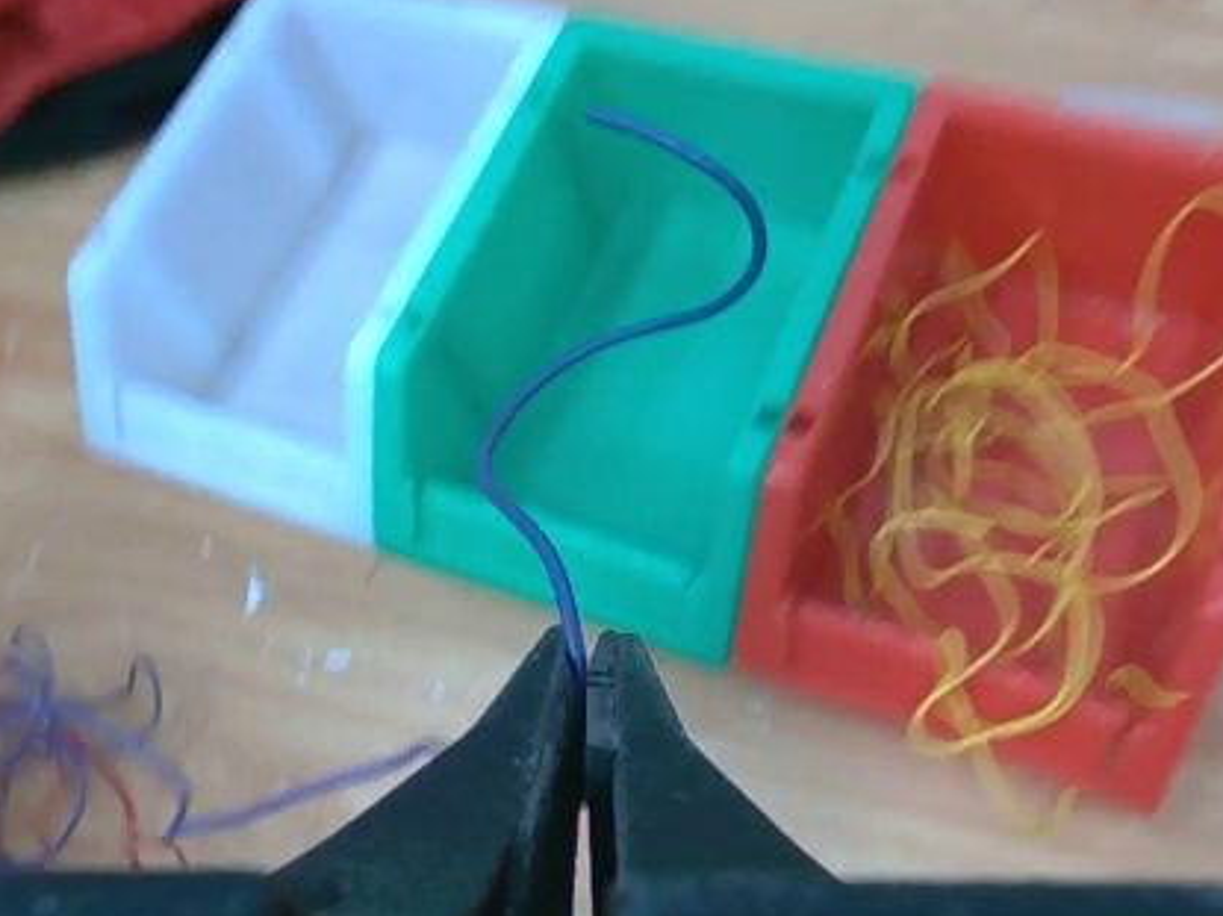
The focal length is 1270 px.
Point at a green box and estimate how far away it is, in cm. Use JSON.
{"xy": [590, 242], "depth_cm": 45.6}
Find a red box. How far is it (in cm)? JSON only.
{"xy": [1009, 169], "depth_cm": 38.3}
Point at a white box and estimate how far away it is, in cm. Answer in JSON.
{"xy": [254, 257], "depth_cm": 47.8}
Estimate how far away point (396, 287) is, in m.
0.383
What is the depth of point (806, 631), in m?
0.349
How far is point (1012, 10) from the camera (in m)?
0.489
